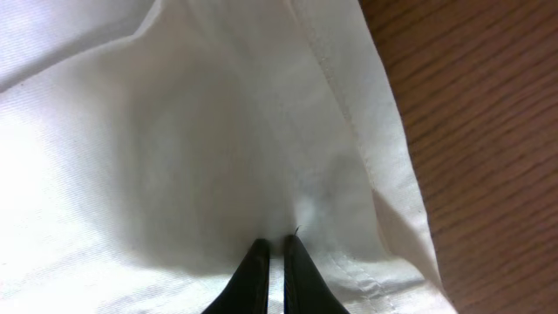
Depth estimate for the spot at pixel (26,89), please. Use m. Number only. 0.078
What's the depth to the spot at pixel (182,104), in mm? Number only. 81
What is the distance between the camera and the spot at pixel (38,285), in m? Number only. 0.095
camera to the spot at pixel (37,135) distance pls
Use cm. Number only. 8.1
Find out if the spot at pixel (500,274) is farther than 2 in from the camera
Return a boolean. True
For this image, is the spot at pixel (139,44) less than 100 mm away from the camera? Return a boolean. True
